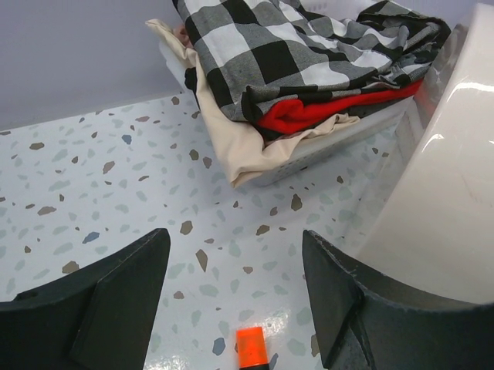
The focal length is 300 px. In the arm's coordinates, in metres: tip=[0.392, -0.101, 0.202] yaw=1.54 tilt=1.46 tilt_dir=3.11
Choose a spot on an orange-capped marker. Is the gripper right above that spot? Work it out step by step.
Orange-capped marker: at (252, 354)
Going straight down, the gripper lands at: (239, 320)
Error right in the picture ≈ 0.013 m
Error up in the picture ≈ -0.033 m
Picture right, in the arm's axes = (cos(yaw), sin(yaw)) = (cos(1.54), sin(1.54)) = (0.031, 1.000)
Picture up, in the arm's axes = (-sin(yaw), cos(yaw)) = (-1.000, 0.031)
Move = error right * picture right + error up * picture up = 0.013 * (0.031, 1.000) + (-0.033) * (-1.000, 0.031) = (0.033, 0.012) m
Target = tip + move = (0.392, -0.101) + (0.033, 0.012) = (0.425, -0.089) m
Distance to move = sqrt(0.033^2 + 0.012^2) = 0.035 m
Lined up (within 0.02 m)? 0.035 >= 0.02, so no
